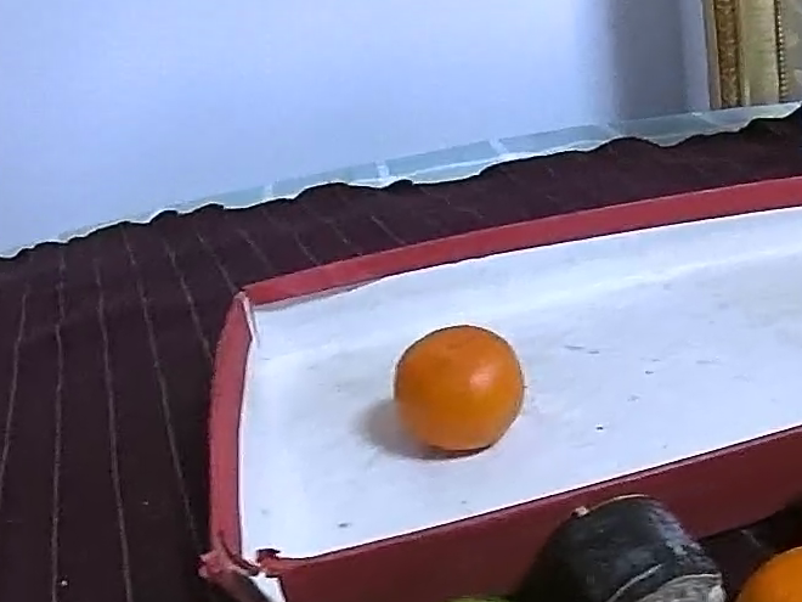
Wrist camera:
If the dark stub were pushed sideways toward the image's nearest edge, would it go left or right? right
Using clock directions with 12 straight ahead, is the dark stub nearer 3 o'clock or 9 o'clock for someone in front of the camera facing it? 9 o'clock
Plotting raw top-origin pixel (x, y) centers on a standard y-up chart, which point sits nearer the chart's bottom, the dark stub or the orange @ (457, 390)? the orange
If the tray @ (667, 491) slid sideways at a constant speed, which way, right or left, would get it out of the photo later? left
